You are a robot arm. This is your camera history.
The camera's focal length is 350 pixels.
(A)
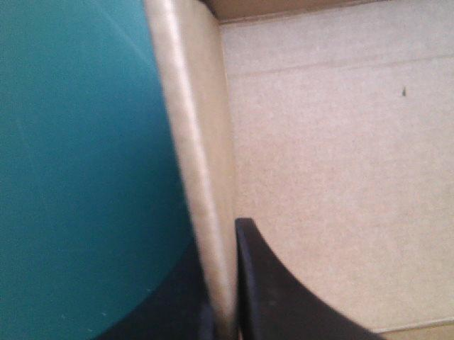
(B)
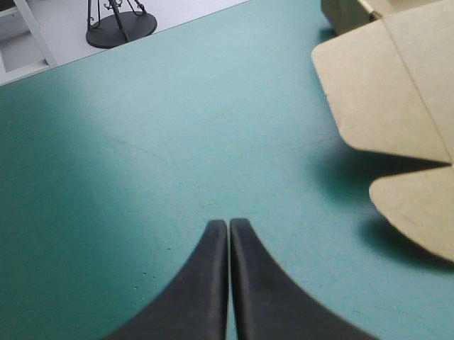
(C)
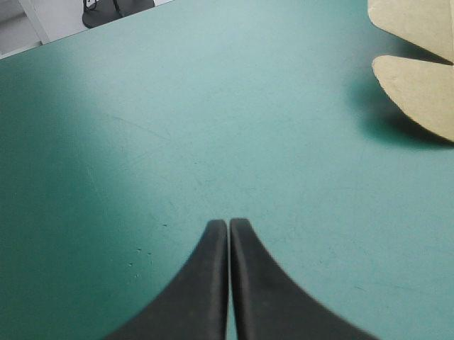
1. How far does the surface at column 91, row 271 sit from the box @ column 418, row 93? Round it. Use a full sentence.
The distance from the box @ column 418, row 93 to the surface at column 91, row 271 is 0.36 m.
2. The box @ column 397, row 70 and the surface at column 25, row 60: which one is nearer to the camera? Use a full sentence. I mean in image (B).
The nearer to the camera, of the box @ column 397, row 70 and the surface at column 25, row 60, is the box @ column 397, row 70.
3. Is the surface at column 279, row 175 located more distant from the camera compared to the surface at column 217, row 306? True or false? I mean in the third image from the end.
true
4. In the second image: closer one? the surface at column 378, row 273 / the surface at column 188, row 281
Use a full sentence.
In the comparison between the surface at column 378, row 273 and the surface at column 188, row 281, the closer to the camera is the surface at column 188, row 281.
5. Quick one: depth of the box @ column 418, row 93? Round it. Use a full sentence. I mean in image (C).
Along the camera's viewing axis, the box @ column 418, row 93 is 0.37 m out.
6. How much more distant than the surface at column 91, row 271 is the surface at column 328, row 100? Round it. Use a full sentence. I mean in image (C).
Depth-wise, the surface at column 328, row 100 exceeds the surface at column 91, row 271 by 0.11 m.
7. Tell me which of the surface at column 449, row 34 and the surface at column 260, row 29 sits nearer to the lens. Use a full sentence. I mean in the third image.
When the surface at column 449, row 34 and the surface at column 260, row 29 are compared by distance to the camera, the closer is the surface at column 449, row 34.
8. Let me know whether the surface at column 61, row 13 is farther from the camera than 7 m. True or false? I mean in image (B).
false
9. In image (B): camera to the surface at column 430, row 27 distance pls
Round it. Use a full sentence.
Along the camera's viewing axis, the surface at column 430, row 27 is 0.33 m out.
